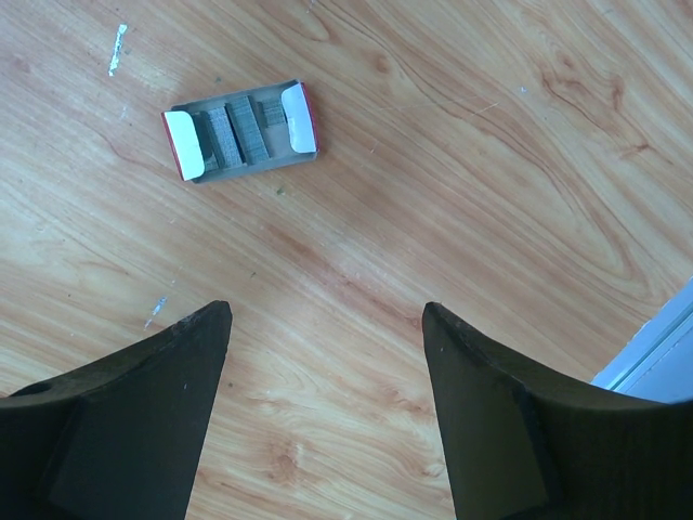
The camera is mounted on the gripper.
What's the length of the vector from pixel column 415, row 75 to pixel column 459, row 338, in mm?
172 mm.
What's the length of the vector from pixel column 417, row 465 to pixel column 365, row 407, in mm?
72 mm.
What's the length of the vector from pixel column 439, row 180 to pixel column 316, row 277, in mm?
95 mm.
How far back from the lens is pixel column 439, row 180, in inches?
9.9 in.
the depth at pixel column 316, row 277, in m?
0.264 m.
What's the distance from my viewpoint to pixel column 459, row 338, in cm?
10.8 cm.
